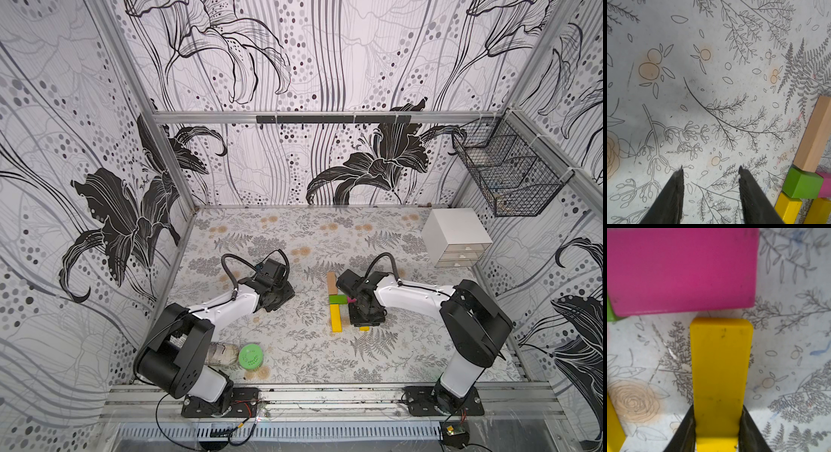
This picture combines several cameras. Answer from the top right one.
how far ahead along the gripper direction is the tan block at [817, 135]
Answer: around 8 centimeters
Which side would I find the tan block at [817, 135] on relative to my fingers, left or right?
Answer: right
